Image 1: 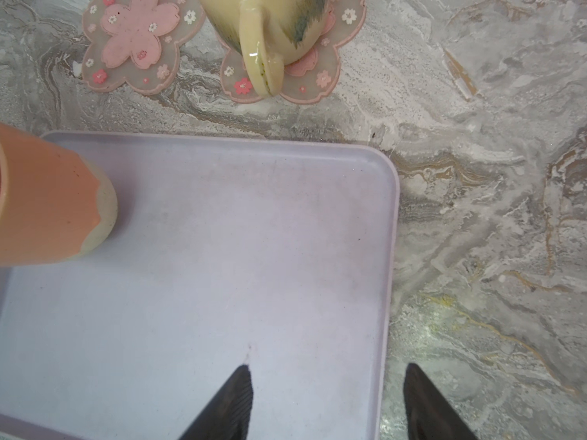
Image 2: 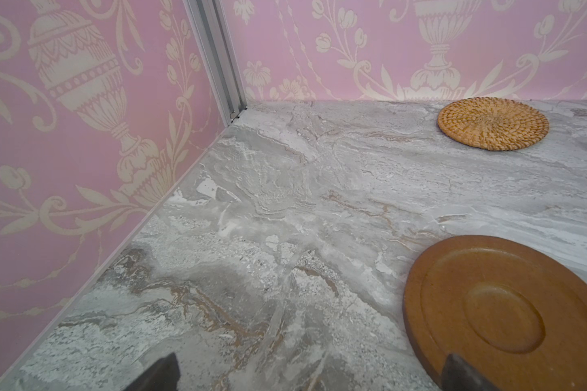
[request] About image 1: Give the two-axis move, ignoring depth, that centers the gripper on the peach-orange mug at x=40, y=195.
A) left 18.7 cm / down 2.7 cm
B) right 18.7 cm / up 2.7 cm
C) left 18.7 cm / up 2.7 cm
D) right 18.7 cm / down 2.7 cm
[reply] C
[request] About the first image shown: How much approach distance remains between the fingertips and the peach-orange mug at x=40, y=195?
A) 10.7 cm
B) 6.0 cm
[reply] A
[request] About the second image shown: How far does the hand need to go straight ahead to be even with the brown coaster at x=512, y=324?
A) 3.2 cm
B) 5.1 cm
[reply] B
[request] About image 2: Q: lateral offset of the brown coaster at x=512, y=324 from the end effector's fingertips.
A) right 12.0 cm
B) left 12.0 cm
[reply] A
